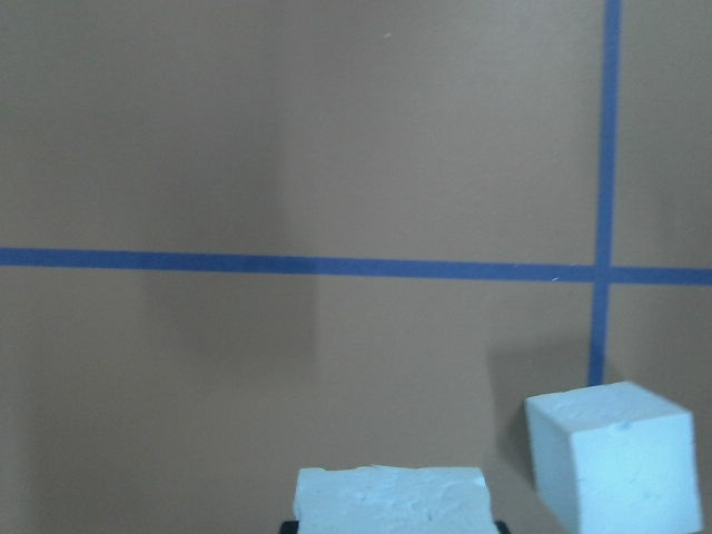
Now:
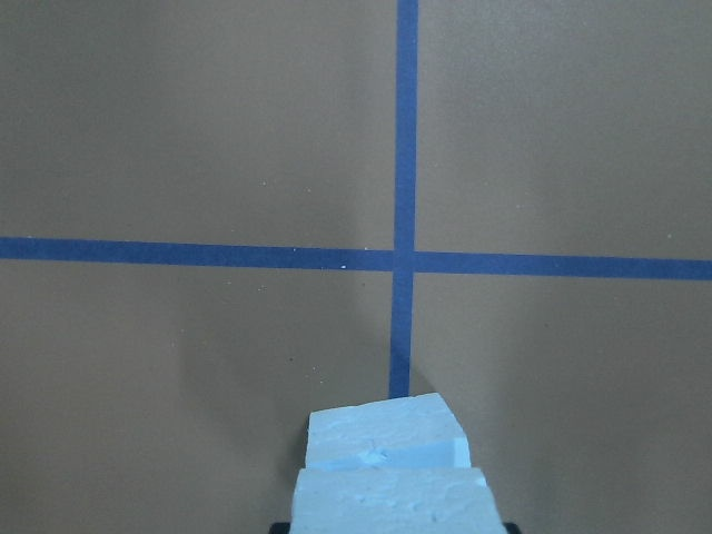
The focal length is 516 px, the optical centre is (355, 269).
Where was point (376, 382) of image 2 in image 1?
[577, 373]
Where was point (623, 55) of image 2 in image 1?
out of view
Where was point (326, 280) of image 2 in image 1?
[538, 290]
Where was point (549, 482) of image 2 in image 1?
hidden
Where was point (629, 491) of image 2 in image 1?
out of view
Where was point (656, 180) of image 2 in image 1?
out of view
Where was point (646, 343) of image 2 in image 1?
out of view
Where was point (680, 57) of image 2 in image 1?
out of view
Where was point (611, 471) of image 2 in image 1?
out of view
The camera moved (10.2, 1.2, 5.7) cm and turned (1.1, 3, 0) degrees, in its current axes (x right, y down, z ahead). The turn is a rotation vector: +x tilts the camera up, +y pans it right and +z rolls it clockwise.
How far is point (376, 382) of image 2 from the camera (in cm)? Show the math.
Same point in image 1: (577, 373)
Lens distortion: small
Corrected for the turn = (577, 373) rotated by (-1.1, -3, 0) degrees = (546, 381)
Shift in x = 546 - 376 = 170 px
Pixels from centre = 546 - 355 = 191 px
Depth = (focal length · move right - pixels from centre · move ahead) / shift = (516 · 10.2 - 191 · 5.7) / 170 = (5263.2 - 1088.7) / 170 = 4174.5 / 170 = 24.6 cm
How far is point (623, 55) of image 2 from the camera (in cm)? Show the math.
Same point in image 1: out of view, so can't triangulate
Estimated depth ≈ 24.7 cm
